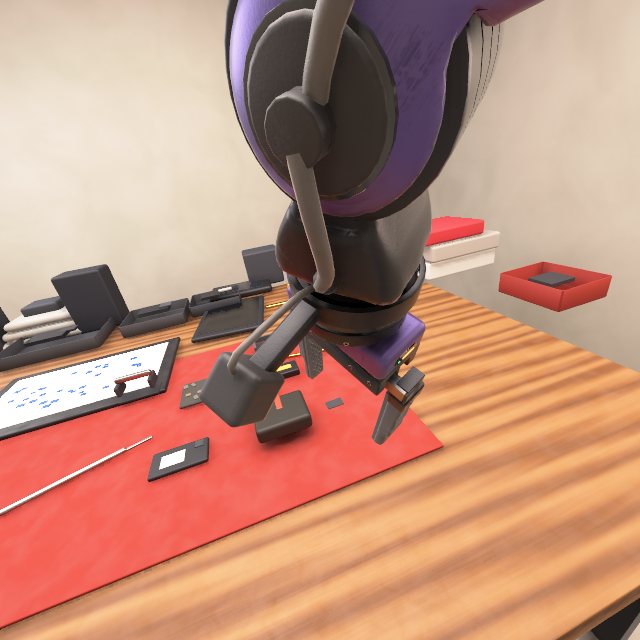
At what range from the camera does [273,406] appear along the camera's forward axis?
1.978ft

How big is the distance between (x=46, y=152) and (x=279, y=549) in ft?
7.759

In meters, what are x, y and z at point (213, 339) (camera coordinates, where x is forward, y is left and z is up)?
(1.062, 0.386, -0.071)

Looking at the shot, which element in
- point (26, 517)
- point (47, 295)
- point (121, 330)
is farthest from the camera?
point (47, 295)

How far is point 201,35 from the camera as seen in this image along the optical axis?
1702 millimetres

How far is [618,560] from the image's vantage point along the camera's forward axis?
355mm

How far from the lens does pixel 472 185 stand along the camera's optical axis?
199.5 cm

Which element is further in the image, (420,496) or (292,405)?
(292,405)

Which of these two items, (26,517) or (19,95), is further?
(19,95)

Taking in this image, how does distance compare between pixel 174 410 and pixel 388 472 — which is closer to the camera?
pixel 388 472

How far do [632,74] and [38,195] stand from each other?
297.2 cm

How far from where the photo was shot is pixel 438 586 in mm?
357

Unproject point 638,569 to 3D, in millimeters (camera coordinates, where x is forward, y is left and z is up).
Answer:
(345, -375, -294)

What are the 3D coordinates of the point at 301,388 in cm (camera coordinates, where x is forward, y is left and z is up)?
(72.6, 4.6, -17.0)

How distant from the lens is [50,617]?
0.386 metres

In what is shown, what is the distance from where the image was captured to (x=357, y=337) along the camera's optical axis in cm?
14.7

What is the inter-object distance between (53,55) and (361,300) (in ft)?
8.064

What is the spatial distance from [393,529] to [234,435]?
13.87 inches

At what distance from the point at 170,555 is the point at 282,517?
0.165 m

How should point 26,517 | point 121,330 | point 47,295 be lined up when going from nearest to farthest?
point 26,517
point 121,330
point 47,295

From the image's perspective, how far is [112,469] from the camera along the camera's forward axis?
584mm

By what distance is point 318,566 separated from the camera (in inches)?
15.49

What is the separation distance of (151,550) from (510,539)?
50.9 centimetres
